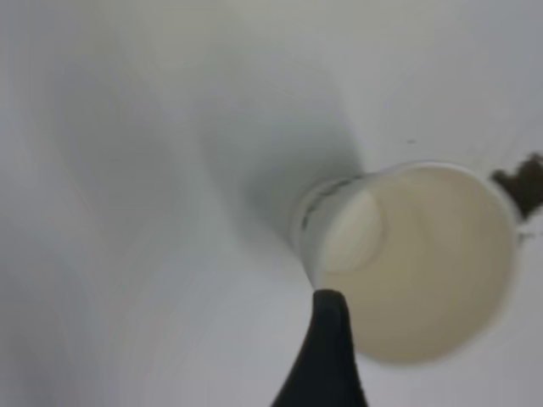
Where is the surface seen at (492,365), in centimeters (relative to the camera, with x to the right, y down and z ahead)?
(16.2, 11.8, 39.6)

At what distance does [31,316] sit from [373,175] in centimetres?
23.8

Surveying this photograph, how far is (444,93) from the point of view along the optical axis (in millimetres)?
355

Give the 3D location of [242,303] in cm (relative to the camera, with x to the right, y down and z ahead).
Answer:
(-2.4, 6.3, 35.2)

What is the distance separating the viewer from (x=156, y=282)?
1.109 feet

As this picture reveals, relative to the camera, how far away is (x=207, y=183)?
0.33 m

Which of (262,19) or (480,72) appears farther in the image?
(480,72)

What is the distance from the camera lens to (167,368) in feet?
1.14

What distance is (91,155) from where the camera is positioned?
1.041 feet

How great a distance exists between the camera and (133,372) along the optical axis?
1.130 feet

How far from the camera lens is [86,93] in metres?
0.31

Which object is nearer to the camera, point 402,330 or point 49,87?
point 402,330

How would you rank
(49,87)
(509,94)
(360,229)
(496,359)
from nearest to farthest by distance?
(49,87) < (360,229) < (509,94) < (496,359)

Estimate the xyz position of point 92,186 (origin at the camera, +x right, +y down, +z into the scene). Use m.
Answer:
(-0.114, -0.014, 0.321)

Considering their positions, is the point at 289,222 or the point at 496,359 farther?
the point at 496,359

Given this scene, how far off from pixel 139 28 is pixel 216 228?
5.13 inches

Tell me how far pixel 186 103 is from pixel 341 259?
140 mm

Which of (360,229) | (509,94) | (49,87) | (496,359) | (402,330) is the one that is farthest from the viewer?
(496,359)

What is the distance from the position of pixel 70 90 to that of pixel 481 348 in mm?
335

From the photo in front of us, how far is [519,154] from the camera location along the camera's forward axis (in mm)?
374

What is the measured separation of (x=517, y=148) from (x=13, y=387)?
1.225 feet

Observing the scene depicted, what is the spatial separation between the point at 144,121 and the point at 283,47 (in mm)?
99

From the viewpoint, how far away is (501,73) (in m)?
0.36
